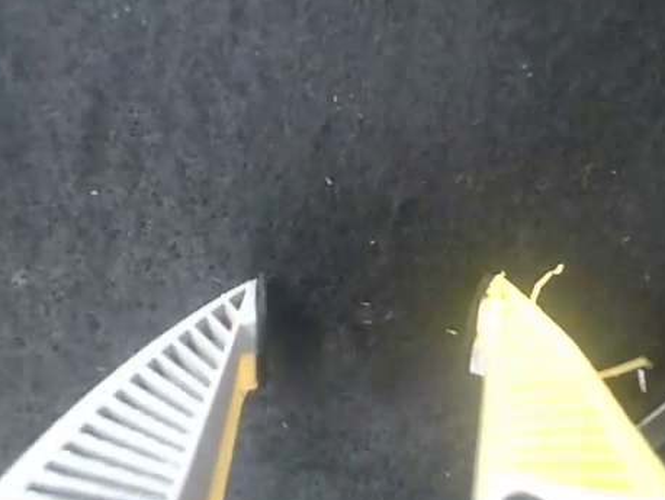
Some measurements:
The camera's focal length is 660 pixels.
depth of pixel [350, 268] ... 4.9 inches
pixel [217, 284] depth value ... 4.9 inches
pixel [106, 131] depth from viewpoint ... 4.6 inches
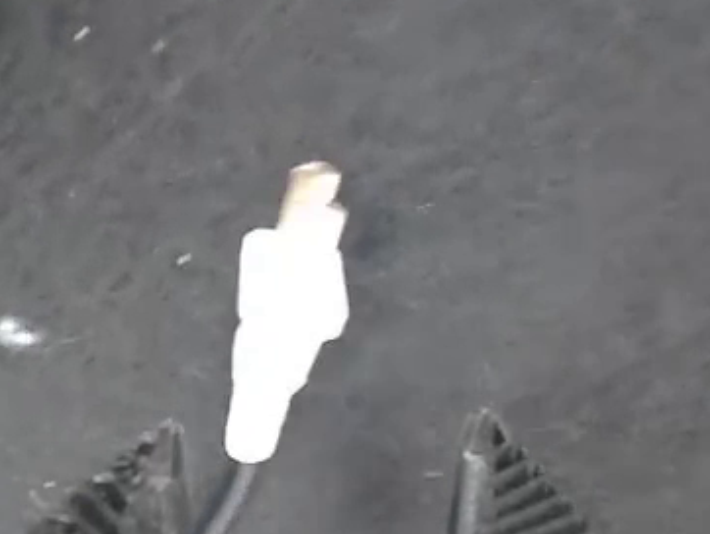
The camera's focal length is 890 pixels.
depth of the small white two-prong plug at [285, 319] ... 5.5 inches
pixel [263, 222] depth value ... 5.7 inches
pixel [179, 112] depth from viewpoint ... 5.4 inches
